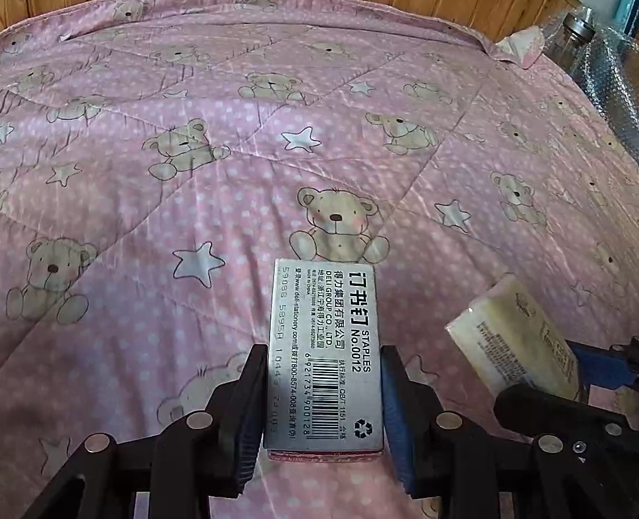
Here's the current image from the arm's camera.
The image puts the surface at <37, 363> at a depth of 12.7 cm.
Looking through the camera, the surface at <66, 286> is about 15.4 cm away.
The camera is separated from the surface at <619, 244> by 27.9 cm.
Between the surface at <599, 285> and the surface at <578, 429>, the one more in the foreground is the surface at <578, 429>.
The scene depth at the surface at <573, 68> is 48.4 cm.
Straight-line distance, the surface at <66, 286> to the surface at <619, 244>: 48.7 cm.
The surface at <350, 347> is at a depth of 11.0 cm.
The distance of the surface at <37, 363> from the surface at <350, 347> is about 15.5 cm.
